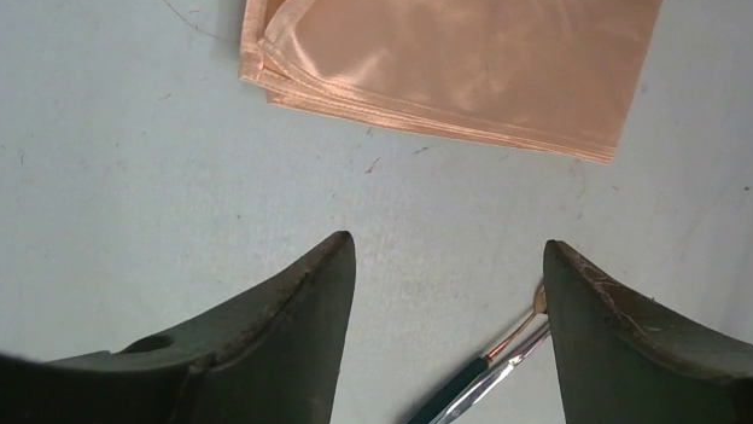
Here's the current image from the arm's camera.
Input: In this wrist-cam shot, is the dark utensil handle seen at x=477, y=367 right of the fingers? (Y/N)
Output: Y
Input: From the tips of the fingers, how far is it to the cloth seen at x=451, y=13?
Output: About 6.7 in
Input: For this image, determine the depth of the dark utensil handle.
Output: About 15.3 in
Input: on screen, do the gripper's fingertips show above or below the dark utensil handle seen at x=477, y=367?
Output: Above
